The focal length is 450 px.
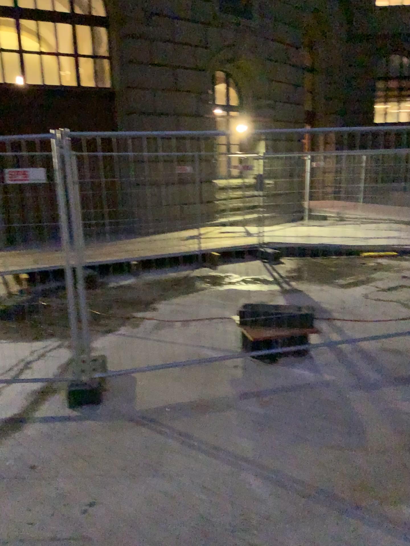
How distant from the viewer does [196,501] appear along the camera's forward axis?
2285mm

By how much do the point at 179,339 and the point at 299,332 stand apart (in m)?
1.18

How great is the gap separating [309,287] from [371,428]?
1.24 m

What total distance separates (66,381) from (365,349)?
8.71 feet

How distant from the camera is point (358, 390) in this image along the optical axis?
3.42 meters

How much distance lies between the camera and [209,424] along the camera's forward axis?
9.82 ft

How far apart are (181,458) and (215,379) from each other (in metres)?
1.05

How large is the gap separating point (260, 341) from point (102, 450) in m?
1.71

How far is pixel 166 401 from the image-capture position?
3.34 metres

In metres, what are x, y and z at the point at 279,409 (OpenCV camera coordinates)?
(0.53, 0.99, 3.16)

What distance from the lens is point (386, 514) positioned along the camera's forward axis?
7.12 feet

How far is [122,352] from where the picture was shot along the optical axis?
4223 millimetres

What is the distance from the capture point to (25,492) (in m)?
2.40

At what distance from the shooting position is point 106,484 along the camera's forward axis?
8.02 feet

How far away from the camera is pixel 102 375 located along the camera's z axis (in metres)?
3.80

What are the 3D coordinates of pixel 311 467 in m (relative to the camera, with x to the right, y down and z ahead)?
(0.60, 1.12, 2.53)

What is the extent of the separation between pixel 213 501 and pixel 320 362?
1907 millimetres

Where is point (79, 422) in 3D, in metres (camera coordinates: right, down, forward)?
(-0.86, 1.06, 3.10)
